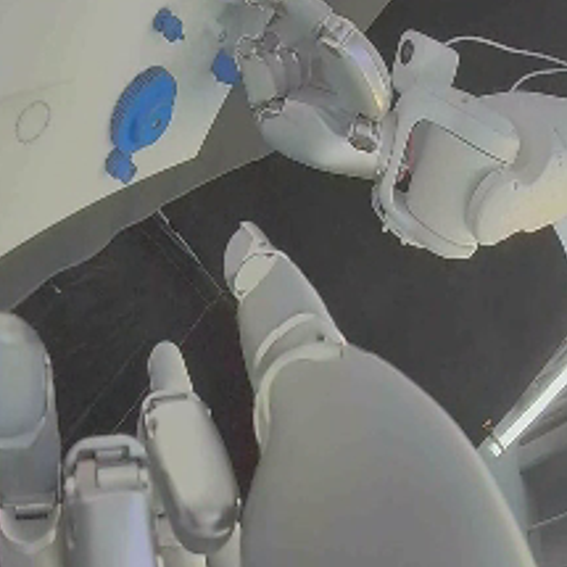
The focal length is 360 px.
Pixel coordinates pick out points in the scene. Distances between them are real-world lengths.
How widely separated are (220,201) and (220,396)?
1.488 feet

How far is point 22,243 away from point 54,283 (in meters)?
0.530

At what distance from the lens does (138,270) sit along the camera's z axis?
0.840 m

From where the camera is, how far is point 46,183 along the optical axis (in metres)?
0.219

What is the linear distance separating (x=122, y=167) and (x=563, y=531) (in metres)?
3.234

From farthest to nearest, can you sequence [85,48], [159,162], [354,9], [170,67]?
[354,9] > [159,162] > [170,67] > [85,48]

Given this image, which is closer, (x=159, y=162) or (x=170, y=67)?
(x=170, y=67)

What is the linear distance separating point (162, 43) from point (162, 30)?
0.022m

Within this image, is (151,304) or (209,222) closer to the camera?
(151,304)

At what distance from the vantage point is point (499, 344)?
1028mm

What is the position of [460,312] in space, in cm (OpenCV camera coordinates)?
(54.7, 5.1, 103.1)

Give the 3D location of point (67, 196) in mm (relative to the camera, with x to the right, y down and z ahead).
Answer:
(-168, -64, 254)

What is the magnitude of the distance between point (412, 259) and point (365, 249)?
0.145 meters

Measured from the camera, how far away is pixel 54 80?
17.0cm

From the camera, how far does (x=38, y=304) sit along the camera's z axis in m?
0.640

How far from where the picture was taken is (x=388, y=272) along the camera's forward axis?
1.036m

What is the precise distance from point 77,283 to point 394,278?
0.842m

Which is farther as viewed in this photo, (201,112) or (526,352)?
(526,352)

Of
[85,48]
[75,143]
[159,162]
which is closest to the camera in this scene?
[85,48]

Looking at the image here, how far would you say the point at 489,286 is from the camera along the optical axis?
102.5 centimetres

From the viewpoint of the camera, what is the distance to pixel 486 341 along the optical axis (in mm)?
1030

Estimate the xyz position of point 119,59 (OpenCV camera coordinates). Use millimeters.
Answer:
(-104, -125, 213)

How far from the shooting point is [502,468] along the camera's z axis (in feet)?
6.673
